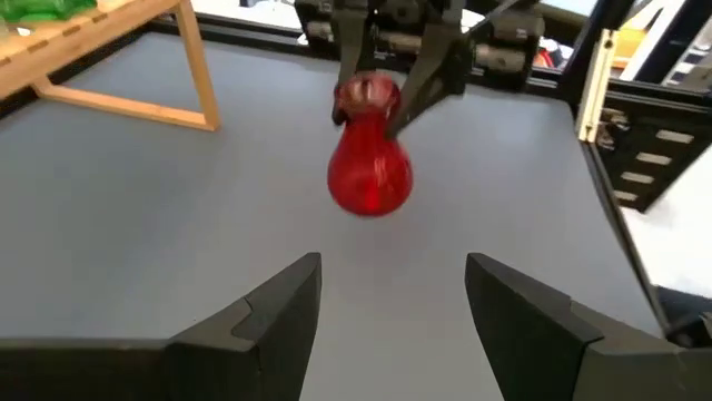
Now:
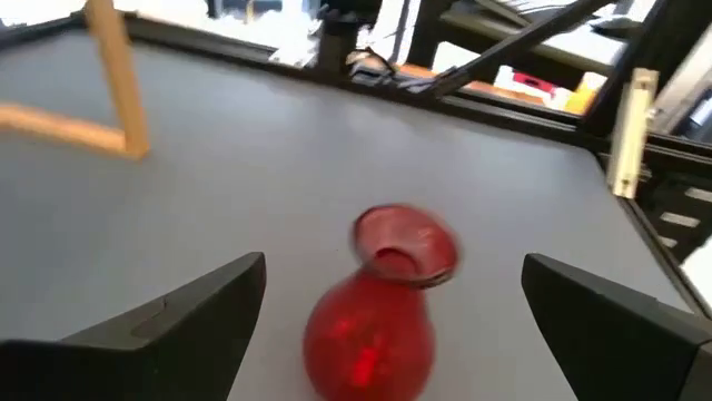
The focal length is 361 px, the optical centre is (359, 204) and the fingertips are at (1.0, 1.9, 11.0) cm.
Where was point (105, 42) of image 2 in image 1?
[188, 43]
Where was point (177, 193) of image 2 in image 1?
[244, 155]
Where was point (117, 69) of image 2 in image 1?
[196, 65]
